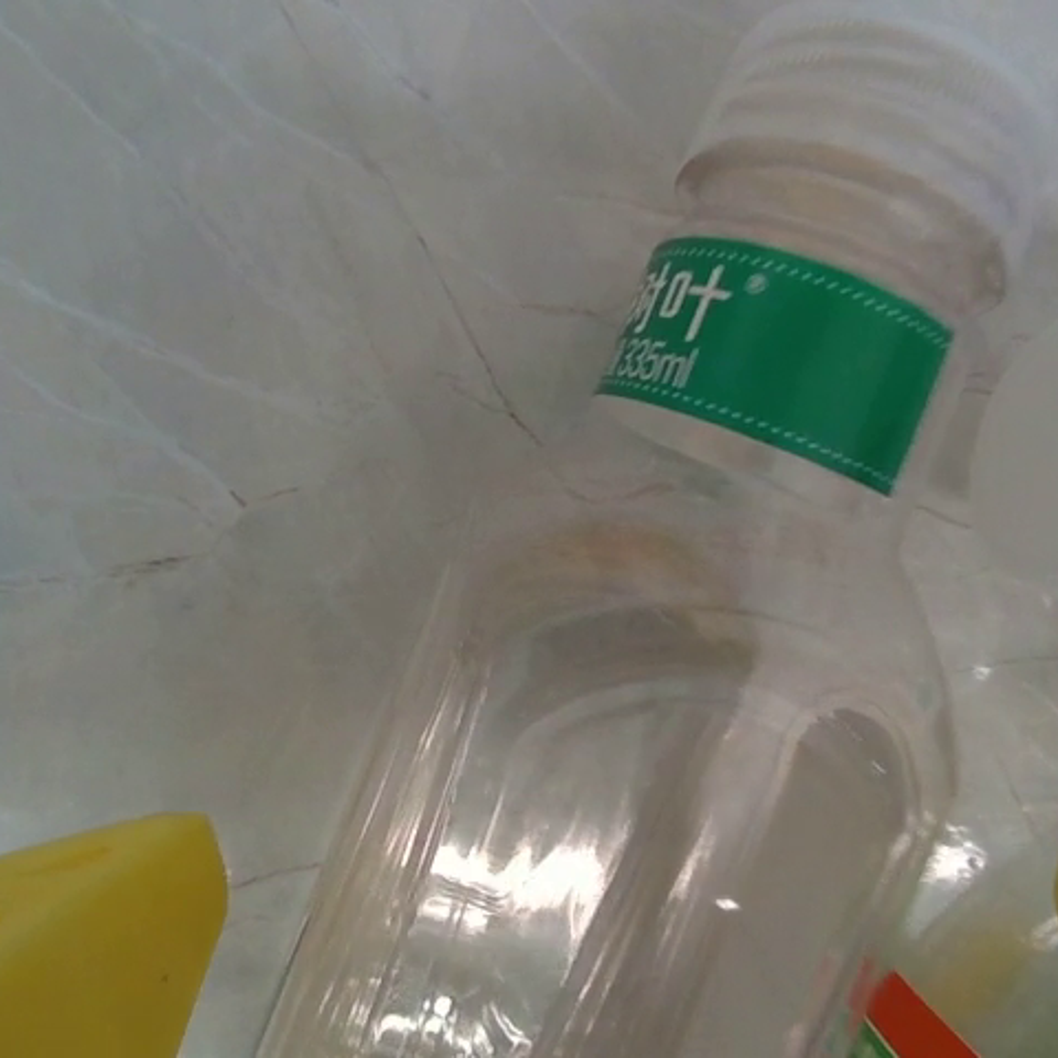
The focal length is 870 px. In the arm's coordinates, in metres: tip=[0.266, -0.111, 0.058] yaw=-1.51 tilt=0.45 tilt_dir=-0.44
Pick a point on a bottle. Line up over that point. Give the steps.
Bottle: at (662, 761)
Where the gripper would land: (576, 743)
Offset right in the image: about 0.013 m
Offset up in the image: about -0.004 m
Image right, in the arm's axes = (cos(yaw), sin(yaw)) = (cos(-1.51), sin(-1.51)) = (0.061, -0.998)
Image up, in the arm's axes = (-sin(yaw), cos(yaw)) = (0.998, 0.061)
Move = offset right * image right + offset up * image up = 0.013 * (0.061, -0.998) + (-0.004) * (0.998, 0.061) = (-0.003, -0.013) m
New position = tip + move = (0.266, -0.111) + (-0.003, -0.013) = (0.263, -0.124) m
Distance to move = sqrt((-0.003)^2 + (-0.013)^2) = 0.013 m
Already lined up (within 0.02 m)? 0.013 < 0.02, so yes
